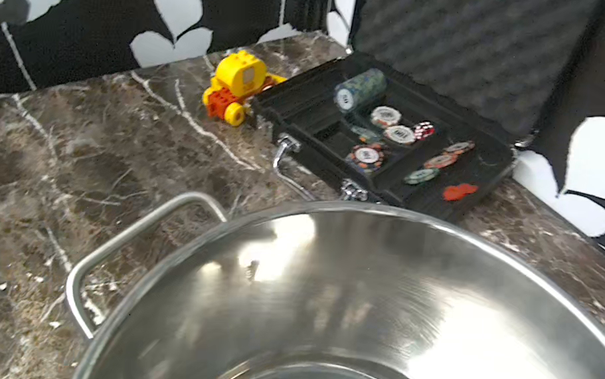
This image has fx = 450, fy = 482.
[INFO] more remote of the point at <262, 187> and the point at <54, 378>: The point at <262, 187>.
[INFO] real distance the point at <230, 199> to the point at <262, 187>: 0.042 meters.
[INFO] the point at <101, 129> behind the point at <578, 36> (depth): 0.083 meters.
